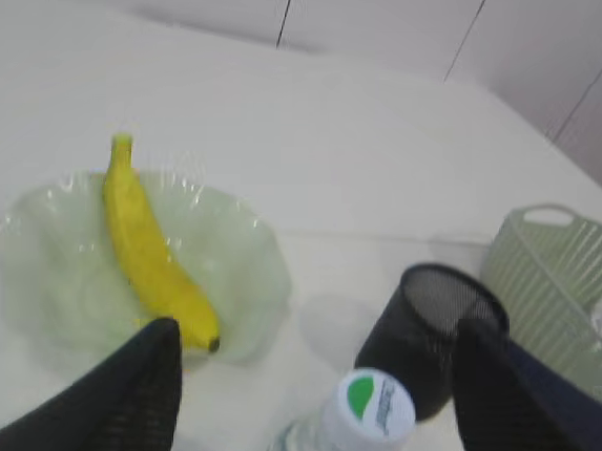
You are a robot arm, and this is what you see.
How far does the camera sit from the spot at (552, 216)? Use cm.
Its depth is about 72.0 centimeters.
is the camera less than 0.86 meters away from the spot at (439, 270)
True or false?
true
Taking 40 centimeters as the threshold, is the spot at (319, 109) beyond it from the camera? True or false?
true
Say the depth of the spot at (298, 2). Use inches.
Somewhere near 35.9 inches.
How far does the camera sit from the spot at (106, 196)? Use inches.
About 16.8 inches from the camera.
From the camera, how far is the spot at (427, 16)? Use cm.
Roughly 98.3 centimeters from the viewpoint.
